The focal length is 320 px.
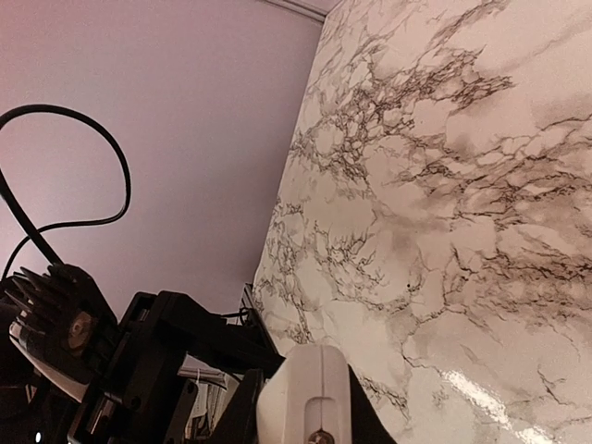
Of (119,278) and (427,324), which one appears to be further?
(119,278)

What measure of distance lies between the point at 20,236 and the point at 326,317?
75.5 centimetres

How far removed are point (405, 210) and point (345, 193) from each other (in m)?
0.128

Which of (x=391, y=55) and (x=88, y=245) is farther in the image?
(x=88, y=245)

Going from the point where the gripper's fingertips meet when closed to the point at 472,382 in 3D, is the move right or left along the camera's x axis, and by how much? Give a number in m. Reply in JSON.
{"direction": "right", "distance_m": 0.120}

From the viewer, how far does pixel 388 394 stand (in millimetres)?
241

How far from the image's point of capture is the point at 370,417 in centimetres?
6.7

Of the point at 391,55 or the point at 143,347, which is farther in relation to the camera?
the point at 391,55

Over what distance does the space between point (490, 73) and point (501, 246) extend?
140 mm

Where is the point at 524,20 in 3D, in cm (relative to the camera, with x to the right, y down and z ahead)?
(18.5, -15.6, 16.7)

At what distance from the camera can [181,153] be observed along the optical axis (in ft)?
2.285

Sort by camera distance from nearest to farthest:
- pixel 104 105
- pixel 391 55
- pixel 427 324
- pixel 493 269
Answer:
pixel 493 269 < pixel 427 324 < pixel 391 55 < pixel 104 105

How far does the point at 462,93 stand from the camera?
234 mm

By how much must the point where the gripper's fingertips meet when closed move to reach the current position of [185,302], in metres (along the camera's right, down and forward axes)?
(-0.058, -0.006, 0.069)

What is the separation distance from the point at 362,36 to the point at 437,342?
0.459 meters

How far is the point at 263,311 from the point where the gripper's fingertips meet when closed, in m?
0.548

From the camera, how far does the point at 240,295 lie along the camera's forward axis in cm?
78.8

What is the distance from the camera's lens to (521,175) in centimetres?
17.1

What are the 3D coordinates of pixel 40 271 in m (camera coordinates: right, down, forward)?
(-0.631, 0.131, 0.632)

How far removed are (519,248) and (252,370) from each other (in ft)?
0.573

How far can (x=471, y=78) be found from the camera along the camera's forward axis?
225mm

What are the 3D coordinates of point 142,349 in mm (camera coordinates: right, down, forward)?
(-75, 67, 143)

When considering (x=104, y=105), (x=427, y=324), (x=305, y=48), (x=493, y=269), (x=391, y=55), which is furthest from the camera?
(x=305, y=48)

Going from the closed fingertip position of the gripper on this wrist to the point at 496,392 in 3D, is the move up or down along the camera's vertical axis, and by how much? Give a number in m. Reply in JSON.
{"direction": "down", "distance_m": 0.056}

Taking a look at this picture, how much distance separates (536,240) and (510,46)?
15.4 cm

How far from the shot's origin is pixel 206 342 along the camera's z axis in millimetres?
154

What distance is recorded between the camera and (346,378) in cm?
6.3
